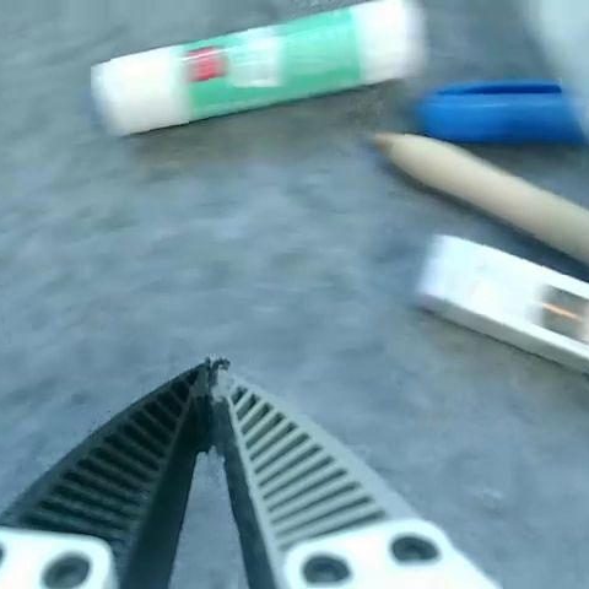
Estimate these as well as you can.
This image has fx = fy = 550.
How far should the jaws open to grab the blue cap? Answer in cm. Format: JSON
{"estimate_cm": 1.6}
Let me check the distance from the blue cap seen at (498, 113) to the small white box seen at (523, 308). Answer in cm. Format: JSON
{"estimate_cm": 5.3}
